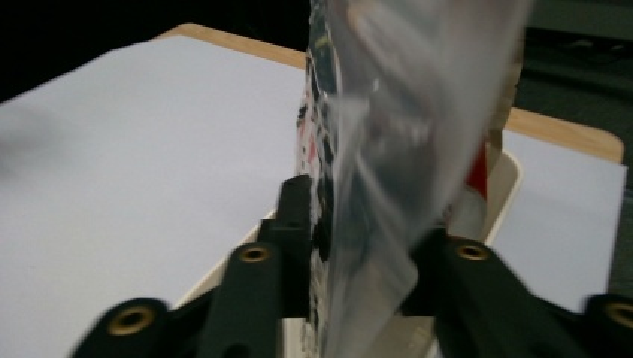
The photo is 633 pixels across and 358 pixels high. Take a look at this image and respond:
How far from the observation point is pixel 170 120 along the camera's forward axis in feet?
1.448

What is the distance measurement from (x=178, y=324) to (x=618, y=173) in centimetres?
41.2

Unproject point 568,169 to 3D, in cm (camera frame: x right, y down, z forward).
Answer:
(25.5, -1.1, 32.4)

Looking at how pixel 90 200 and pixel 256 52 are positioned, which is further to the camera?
pixel 256 52

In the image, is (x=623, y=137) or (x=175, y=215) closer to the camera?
(x=175, y=215)

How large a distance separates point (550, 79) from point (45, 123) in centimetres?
190.7

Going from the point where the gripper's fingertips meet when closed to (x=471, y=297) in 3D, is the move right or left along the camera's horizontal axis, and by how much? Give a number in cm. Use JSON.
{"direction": "right", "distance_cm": 1.9}

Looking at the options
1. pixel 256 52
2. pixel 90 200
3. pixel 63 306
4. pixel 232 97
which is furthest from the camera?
pixel 256 52

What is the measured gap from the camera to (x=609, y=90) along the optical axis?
4.768ft

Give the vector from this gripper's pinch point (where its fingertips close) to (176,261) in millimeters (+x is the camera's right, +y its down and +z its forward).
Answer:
(-135, 66, 180)

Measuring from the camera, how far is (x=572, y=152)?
13.33 inches

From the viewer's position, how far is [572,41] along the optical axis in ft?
5.593

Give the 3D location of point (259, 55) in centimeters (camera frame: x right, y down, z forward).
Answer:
(-9.8, -21.6, 56.1)

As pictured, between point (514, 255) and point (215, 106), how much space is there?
394 millimetres

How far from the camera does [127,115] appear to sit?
1.493 ft

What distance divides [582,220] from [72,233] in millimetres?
484

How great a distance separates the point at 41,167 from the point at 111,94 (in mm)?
155

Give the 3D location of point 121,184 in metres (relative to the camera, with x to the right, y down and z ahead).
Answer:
(-0.220, 0.005, 0.366)

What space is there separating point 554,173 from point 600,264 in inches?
3.88

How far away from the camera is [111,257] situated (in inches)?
11.87

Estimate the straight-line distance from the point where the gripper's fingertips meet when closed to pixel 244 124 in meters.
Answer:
0.333

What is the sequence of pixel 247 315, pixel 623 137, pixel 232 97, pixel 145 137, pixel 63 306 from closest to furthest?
pixel 247 315 → pixel 63 306 → pixel 145 137 → pixel 232 97 → pixel 623 137

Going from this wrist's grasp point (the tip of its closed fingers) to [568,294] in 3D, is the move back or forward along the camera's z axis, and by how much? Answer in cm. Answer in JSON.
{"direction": "forward", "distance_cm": 13.1}

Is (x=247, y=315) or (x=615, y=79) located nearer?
(x=247, y=315)

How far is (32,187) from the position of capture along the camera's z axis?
372mm

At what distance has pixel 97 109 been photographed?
471mm

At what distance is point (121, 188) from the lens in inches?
14.20
